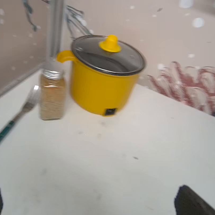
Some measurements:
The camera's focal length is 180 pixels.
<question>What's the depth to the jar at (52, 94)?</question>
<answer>33.5 centimetres</answer>
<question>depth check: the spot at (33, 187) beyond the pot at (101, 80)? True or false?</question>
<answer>false</answer>
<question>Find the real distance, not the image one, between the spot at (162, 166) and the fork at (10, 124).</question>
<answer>31.2 centimetres</answer>
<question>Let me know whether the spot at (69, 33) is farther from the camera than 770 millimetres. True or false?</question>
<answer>false</answer>
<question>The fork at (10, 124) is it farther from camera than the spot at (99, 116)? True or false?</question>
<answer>false</answer>
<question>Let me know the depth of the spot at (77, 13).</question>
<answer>55.3 centimetres</answer>
